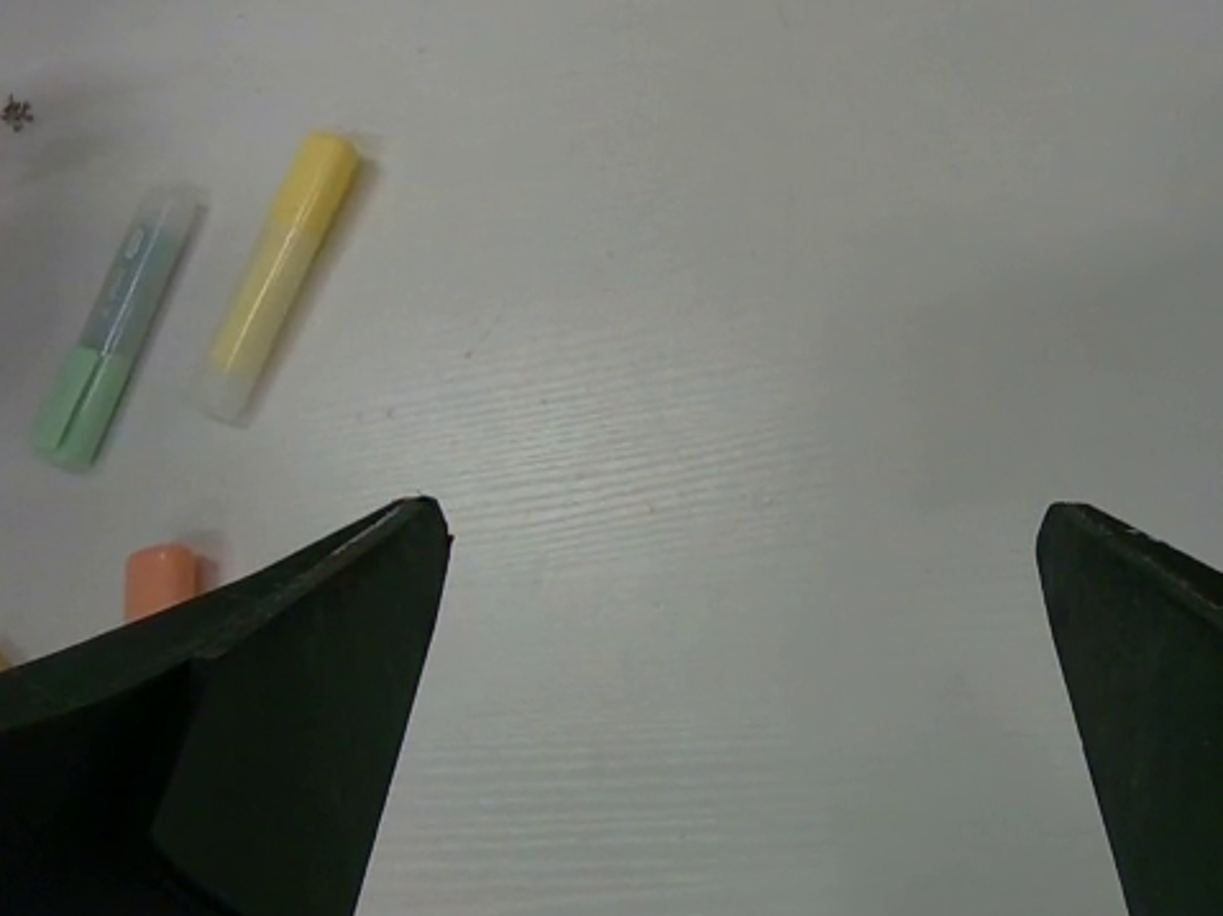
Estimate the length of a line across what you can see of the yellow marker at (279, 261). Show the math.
True span ≈ 11.5 cm
Opposite edges: (210, 412), (337, 139)
Apparent span = √((337 - 210)² + (412 - 139)²) = 301 px
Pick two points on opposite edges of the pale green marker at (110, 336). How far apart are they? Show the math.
True span ≈ 11.8 cm
Opposite edges: (55, 461), (177, 187)
Apparent span = √((177 - 55)² + (461 - 187)²) = 300 px
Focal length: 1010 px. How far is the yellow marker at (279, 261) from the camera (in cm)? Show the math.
Depth = focal length · true span / apparent span = 1010 · 11.5 / 301 = 38.6 cm
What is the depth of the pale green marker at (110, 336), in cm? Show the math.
Depth = focal length · true span / apparent span = 1010 · 11.8 / 300 = 39.7 cm
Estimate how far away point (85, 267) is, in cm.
41.7
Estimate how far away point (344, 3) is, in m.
0.434
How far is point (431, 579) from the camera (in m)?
0.145
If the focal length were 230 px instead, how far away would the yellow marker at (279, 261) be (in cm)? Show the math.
Depth = focal length · true span / apparent span = 230 · 11.5 / 301 = 8.8 cm
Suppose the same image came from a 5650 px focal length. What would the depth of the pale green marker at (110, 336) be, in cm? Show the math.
Depth = focal length · true span / apparent span = 5650 · 11.8 / 300 = 222.2 cm
